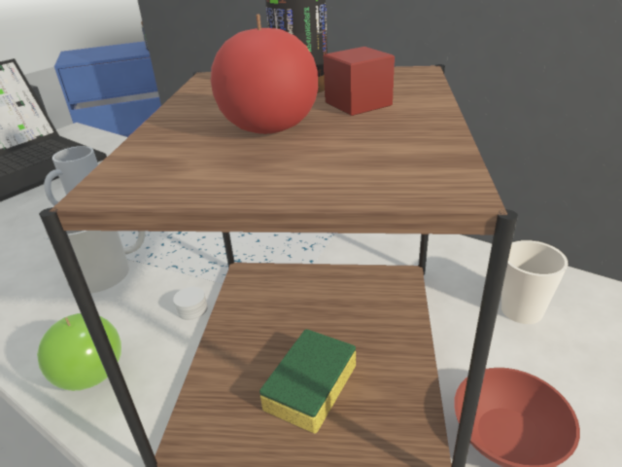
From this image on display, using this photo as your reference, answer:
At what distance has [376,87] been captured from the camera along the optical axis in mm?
405

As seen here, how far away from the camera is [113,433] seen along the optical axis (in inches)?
19.26

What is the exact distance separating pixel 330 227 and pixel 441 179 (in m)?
0.080

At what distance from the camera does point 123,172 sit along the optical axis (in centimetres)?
33.8

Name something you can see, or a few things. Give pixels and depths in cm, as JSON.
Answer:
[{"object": "sponge", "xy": [308, 379], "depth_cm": 47.6}, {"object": "cup", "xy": [529, 287], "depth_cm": 54.7}, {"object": "cube", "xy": [359, 80], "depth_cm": 39.3}, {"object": "bowl", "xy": [521, 420], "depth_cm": 47.2}]

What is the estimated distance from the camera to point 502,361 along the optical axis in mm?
539

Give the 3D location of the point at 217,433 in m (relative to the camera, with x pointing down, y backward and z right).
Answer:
(0.192, -0.467, -0.090)

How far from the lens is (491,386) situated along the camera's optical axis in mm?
490

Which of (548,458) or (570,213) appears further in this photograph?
(570,213)

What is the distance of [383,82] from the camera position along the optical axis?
1.331 feet

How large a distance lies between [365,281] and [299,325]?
0.116 m

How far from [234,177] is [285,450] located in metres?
0.270

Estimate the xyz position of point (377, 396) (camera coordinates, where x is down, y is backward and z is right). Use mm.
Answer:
(165, -493, 68)

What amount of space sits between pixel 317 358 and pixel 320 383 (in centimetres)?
3.2

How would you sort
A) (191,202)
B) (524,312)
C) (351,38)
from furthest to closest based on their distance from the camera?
(351,38) > (524,312) > (191,202)

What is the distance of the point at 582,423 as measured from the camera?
0.470m

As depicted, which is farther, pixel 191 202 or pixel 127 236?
pixel 127 236

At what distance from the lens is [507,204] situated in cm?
98.7
